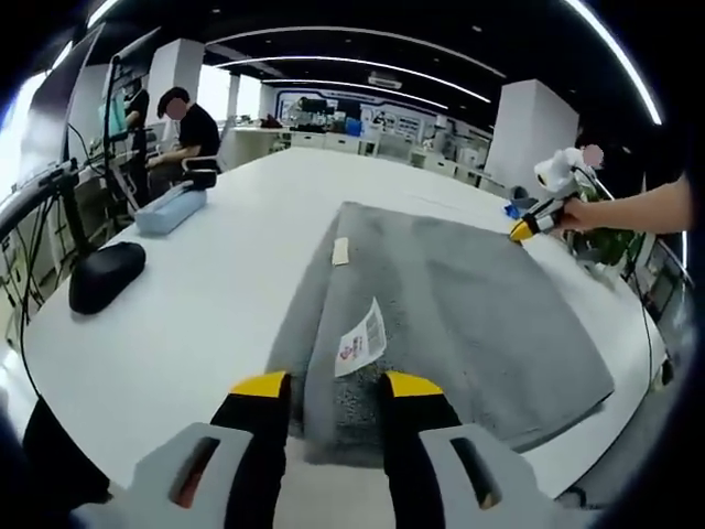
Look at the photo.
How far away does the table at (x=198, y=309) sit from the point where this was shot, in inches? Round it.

6 inches

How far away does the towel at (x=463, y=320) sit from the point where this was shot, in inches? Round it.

7 inches

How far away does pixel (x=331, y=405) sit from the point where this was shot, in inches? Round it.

4 inches

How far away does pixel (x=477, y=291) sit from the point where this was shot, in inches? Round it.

8 inches

